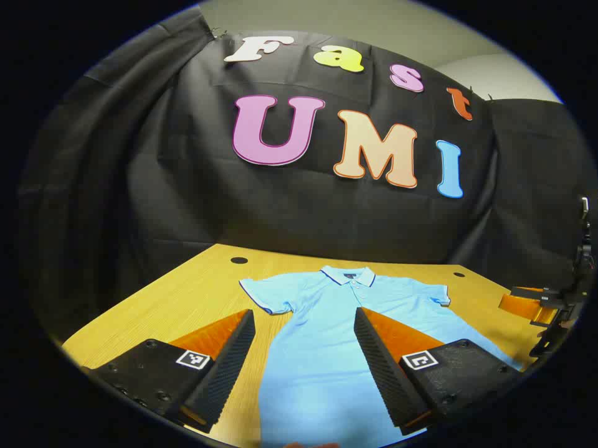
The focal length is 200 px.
### Of pixel (291,81) and pixel (308,345), which is a longer way from the camera?
[a] pixel (291,81) [b] pixel (308,345)
[a] pixel (291,81)

### Is distance camera to pixel (303,373) smaller than 100 millimetres?
[a] No [b] Yes
[a] No

### Distance from pixel (237,242) to pixel (365,298)?
[a] 142 millimetres [b] 484 millimetres [c] 214 millimetres [d] 322 millimetres
[b] 484 millimetres

### Which of these is closer to the viewer: pixel (237,242) or pixel (365,298)?
[a] pixel (365,298) [b] pixel (237,242)
[a] pixel (365,298)

